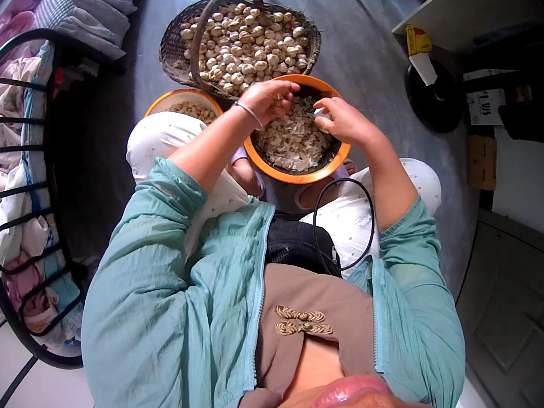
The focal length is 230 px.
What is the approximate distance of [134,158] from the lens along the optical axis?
1.117 feet

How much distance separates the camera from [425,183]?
1.205ft

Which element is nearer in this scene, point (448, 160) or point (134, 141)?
point (134, 141)

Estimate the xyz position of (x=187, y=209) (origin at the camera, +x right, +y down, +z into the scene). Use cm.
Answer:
(-12.7, 0.7, 32.7)

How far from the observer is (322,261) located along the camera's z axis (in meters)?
0.359

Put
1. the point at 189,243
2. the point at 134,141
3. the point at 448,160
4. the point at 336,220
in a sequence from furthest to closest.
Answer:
the point at 448,160
the point at 336,220
the point at 189,243
the point at 134,141

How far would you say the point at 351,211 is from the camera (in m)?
0.435

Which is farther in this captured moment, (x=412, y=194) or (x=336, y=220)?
(x=336, y=220)

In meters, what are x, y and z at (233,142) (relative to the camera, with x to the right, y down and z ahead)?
(-0.063, -0.101, 0.359)

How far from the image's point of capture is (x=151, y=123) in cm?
33.9

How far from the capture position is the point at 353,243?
1.389 feet

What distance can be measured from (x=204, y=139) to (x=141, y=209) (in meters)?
0.148

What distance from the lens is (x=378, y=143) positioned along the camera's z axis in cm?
33.3

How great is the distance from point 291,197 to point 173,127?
50.8 centimetres

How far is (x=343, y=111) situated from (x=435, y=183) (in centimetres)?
23.0

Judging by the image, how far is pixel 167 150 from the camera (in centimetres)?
34.6

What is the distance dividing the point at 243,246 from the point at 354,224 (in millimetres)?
246

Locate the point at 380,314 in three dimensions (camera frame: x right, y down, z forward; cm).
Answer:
(12.6, 12.6, 21.8)

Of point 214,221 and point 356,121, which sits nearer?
point 356,121

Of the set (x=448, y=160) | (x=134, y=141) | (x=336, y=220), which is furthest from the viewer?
(x=448, y=160)

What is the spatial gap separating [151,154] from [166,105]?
44.8 cm

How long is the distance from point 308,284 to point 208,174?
0.732 feet

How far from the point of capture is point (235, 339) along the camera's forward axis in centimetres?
16.2
